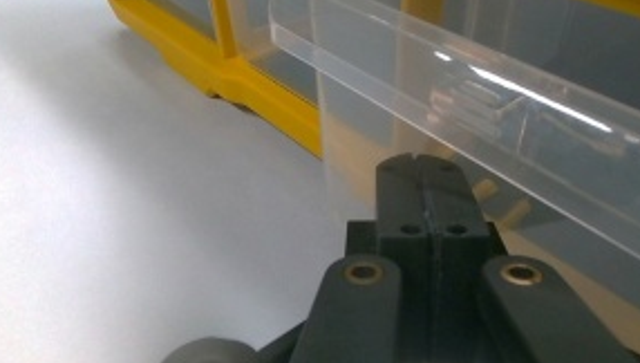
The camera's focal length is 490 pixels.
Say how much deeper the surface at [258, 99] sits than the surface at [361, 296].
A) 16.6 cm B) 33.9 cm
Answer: A
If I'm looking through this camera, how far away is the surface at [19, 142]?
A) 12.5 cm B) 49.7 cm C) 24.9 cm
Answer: C
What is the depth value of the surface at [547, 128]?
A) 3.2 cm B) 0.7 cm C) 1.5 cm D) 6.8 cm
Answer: D
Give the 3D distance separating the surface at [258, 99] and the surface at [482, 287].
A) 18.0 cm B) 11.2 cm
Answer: A
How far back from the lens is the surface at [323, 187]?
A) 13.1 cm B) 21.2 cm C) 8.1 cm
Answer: B
